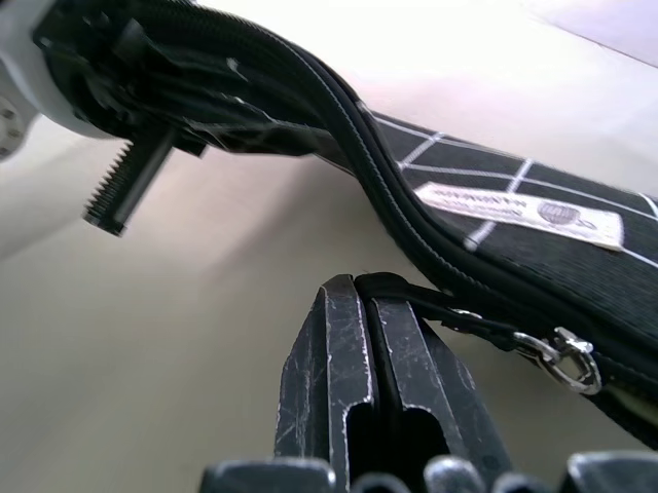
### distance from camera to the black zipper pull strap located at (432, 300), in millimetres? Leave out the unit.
84

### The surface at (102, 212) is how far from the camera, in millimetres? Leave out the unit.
136

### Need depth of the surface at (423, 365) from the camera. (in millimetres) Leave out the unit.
64

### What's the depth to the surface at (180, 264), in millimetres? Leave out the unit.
178

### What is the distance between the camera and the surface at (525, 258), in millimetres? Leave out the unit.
84

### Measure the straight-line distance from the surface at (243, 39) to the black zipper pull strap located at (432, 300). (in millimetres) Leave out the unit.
80

